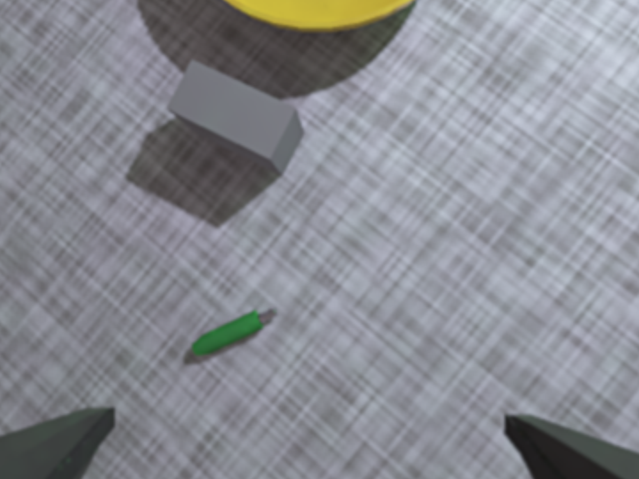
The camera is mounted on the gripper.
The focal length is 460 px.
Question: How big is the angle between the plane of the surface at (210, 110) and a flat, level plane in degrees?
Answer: 0°

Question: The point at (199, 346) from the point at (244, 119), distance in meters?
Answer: 0.127 m

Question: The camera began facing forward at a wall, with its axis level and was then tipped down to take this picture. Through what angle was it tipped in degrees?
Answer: 86°

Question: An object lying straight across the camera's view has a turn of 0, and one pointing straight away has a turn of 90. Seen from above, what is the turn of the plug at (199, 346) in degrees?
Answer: 26°

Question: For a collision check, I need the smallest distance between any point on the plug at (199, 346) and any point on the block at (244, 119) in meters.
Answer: 0.076 m

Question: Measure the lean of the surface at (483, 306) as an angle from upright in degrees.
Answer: 90°

